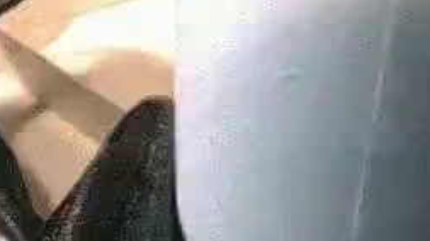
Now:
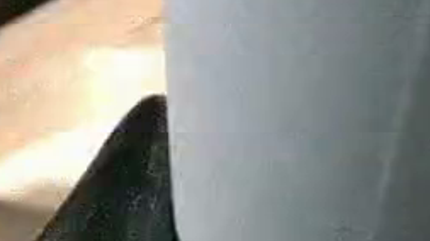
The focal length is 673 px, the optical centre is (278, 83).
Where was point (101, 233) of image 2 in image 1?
on the gripper
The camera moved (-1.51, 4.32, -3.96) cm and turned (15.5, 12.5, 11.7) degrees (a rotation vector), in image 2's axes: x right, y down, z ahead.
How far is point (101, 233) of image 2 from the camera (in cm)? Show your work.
Same point in image 1: it moves with the camera, so can't triangulate
Estimated depth ≈ 6.9 cm
